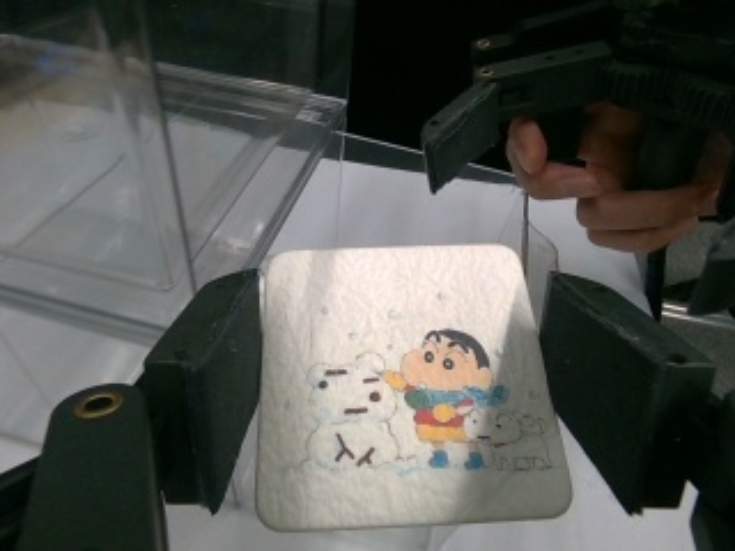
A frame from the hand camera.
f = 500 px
the white rounded coaster near (412, 379) depth (from camera)	0.087 meters
pixel (375, 258) z-depth	0.098 meters
deeper object, pixel (607, 522) vs pixel (292, 269)	pixel (607, 522)
the white rounded coaster near (412, 379) to pixel (607, 522) dist	0.191 meters
camera distance pixel (327, 171) minus pixel (485, 288)	0.136 meters
Distance (pixel (375, 258), pixel (327, 171))	0.142 meters
distance from camera to pixel (127, 49)	0.087 meters
